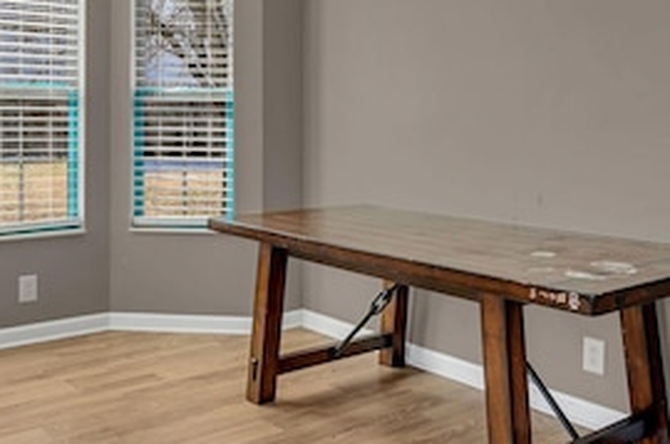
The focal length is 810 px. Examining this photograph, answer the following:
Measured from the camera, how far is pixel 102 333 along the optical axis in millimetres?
4412

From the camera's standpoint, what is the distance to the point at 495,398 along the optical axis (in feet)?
8.17

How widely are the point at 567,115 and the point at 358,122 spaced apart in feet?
4.13

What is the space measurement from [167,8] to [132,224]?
3.91ft

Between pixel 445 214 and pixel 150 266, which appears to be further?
pixel 150 266

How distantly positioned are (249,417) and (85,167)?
68.6 inches

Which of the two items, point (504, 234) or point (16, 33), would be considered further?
point (16, 33)

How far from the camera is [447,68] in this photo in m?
3.68

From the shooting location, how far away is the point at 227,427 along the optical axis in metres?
3.19

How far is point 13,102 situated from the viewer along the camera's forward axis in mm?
4045

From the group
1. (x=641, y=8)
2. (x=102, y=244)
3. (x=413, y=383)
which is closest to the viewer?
(x=641, y=8)

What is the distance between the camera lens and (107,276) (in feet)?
14.7

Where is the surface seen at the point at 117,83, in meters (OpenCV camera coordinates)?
(-1.18, -0.76, 4.30)

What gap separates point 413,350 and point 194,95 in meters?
1.74

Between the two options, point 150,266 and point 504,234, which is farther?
point 150,266

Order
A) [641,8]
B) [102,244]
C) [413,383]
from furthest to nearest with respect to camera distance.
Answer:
[102,244] > [413,383] > [641,8]

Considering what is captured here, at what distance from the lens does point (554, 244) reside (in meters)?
2.96

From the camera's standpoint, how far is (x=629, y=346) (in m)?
2.91

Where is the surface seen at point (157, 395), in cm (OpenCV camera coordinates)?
(-76, 72, 351)

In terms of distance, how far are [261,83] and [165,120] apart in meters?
0.57

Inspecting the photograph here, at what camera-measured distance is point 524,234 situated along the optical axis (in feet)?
10.5

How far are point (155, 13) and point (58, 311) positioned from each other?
167 cm

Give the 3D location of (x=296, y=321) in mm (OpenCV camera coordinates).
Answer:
(-225, 538, 4642)
